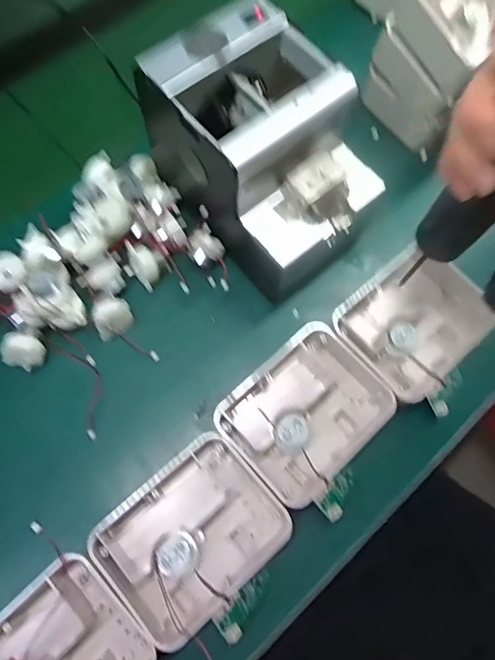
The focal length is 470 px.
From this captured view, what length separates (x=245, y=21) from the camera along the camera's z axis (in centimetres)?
36.9

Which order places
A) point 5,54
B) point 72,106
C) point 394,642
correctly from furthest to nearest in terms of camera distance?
point 72,106 > point 5,54 > point 394,642

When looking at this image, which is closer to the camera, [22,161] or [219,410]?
[219,410]

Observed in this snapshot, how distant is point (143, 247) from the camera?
43.5 centimetres

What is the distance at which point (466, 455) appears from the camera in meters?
1.04

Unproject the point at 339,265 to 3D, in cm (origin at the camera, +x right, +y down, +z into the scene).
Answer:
(9.4, -6.6, 47.4)

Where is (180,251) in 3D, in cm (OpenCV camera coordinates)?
(-6.3, -7.5, 44.7)

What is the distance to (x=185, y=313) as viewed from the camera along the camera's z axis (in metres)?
0.45

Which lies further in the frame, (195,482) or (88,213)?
(88,213)

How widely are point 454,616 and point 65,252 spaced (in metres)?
0.49

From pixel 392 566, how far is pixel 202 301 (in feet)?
1.06

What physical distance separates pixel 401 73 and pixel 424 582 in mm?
504

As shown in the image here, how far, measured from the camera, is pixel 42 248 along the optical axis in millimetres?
409

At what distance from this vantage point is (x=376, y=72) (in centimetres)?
48.1

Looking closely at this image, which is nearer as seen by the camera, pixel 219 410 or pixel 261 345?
pixel 219 410

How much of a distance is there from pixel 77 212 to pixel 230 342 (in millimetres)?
195

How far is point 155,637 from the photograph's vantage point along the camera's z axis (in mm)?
325

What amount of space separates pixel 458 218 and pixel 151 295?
10.89 inches

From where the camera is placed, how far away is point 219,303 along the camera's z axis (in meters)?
0.46

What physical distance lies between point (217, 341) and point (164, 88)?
223mm

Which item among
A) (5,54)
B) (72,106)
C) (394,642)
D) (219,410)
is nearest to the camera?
(219,410)

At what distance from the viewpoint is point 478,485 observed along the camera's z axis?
1.02 metres

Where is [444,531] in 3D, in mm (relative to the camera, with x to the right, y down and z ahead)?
(200, 204, 470)
